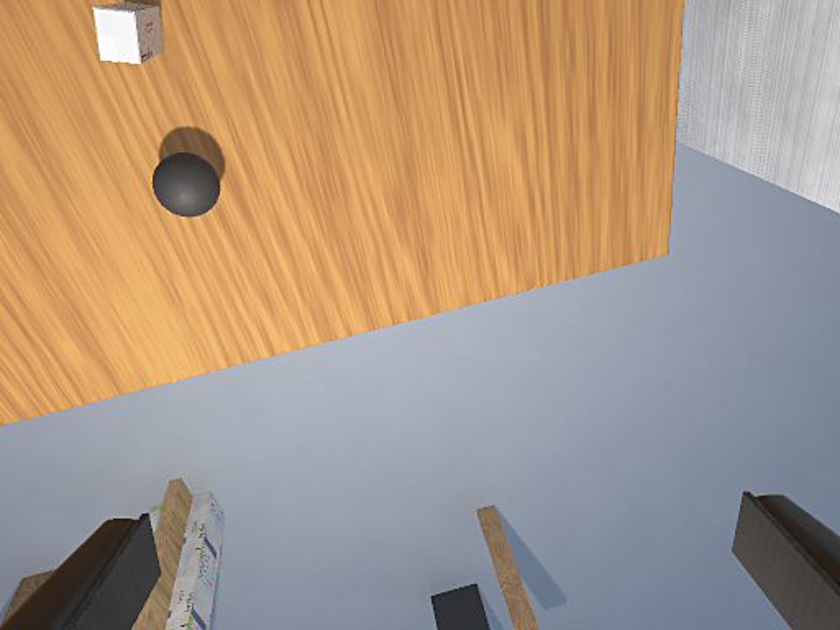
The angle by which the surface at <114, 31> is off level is 0 deg.
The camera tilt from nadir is 33 deg.
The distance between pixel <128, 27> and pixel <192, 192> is 9.3 cm.
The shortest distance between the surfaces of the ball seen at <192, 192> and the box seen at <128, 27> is 5.5 cm.
